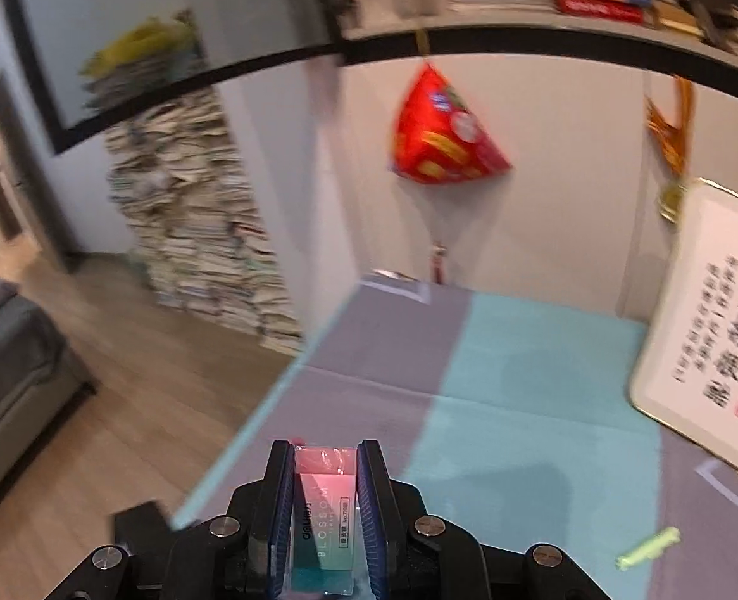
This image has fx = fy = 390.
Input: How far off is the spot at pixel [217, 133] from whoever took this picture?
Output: 85.3 centimeters.
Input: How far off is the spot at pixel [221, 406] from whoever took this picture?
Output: 111.7 centimeters.
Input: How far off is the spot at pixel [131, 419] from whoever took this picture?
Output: 111.7 centimeters.
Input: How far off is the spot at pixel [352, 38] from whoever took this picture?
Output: 58.6 centimeters.
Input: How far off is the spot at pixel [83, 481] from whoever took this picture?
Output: 91.0 centimeters.
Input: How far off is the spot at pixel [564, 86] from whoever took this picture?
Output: 47.0 centimeters.
